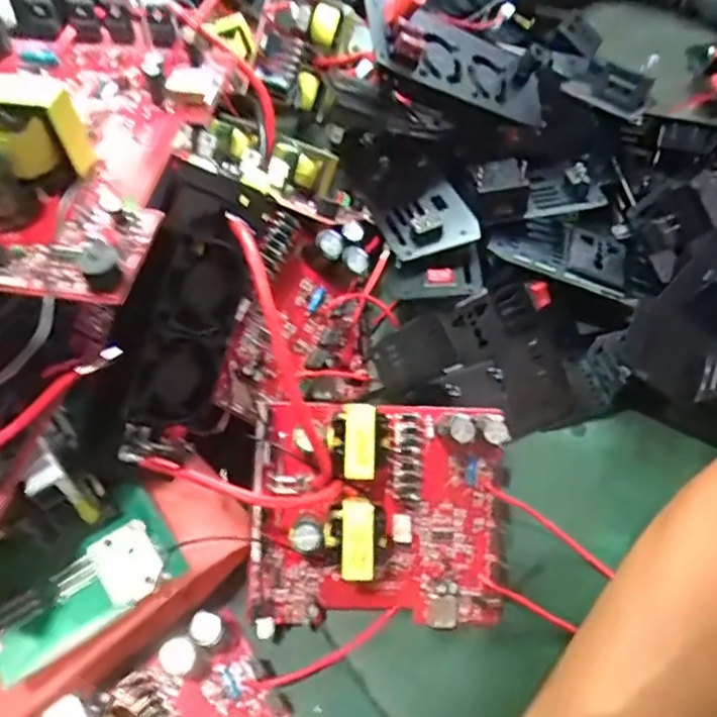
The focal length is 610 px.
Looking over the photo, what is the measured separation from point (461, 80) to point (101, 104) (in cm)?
23.2

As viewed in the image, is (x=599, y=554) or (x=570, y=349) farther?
(x=570, y=349)

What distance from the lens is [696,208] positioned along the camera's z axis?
417 mm

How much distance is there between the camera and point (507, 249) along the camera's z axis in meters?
0.398

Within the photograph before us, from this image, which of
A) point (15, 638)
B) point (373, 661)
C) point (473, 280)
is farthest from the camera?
point (473, 280)

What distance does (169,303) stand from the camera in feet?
0.807

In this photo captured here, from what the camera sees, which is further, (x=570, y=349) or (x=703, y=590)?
(x=570, y=349)

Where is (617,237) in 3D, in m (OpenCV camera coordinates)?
(0.182, -0.085, 0.429)

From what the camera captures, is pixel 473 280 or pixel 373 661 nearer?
pixel 373 661

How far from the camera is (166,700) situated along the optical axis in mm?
286

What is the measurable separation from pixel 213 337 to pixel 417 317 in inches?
5.44

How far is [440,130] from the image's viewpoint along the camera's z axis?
44.2 cm

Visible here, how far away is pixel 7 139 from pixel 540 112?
378mm

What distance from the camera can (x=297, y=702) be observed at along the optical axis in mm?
293

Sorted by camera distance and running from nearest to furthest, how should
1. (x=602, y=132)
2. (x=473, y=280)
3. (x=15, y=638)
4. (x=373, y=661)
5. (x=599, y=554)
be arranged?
1. (x=15, y=638)
2. (x=373, y=661)
3. (x=599, y=554)
4. (x=473, y=280)
5. (x=602, y=132)

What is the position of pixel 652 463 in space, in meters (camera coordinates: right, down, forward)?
(0.177, 0.063, 0.367)

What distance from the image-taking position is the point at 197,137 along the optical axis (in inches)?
13.31

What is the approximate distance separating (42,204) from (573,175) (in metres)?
0.333

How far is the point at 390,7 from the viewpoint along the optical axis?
36.6 cm

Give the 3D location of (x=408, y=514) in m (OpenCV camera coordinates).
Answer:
(0.026, 0.080, 0.314)

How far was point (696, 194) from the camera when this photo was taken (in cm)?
41.4

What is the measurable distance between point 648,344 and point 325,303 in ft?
0.680

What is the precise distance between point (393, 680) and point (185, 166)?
10.30 inches
